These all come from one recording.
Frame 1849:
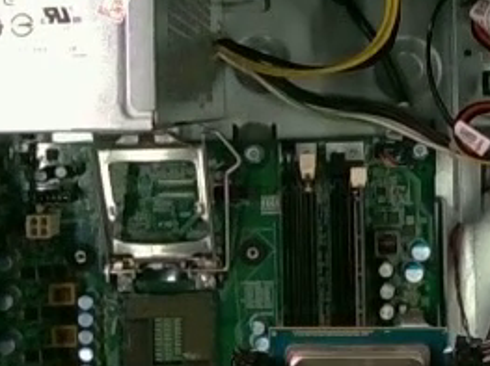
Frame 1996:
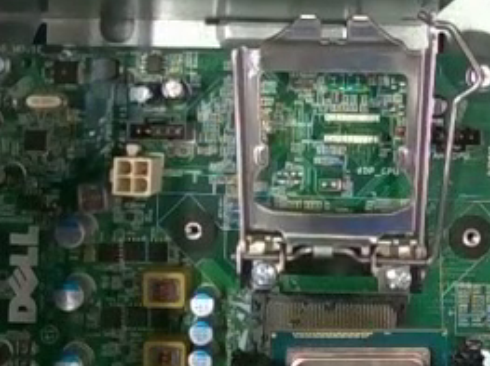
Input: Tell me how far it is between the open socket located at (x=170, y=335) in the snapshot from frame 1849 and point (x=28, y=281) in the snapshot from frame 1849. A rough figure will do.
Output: 0.07 m
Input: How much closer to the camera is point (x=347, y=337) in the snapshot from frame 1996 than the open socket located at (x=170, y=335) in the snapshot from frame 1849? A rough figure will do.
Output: 0.18 m
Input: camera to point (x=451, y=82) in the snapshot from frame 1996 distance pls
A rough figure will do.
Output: 0.19 m
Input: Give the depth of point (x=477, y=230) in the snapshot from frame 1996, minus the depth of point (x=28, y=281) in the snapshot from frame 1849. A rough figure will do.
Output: -0.14 m
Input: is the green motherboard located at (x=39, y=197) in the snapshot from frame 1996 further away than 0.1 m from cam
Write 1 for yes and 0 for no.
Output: 1
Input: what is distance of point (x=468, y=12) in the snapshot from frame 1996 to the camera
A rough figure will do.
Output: 0.20 m
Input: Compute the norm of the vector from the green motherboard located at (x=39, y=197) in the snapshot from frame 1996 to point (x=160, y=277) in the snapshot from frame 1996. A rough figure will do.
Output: 0.04 m
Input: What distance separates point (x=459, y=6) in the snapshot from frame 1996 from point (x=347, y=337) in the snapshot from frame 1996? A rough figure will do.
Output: 0.10 m
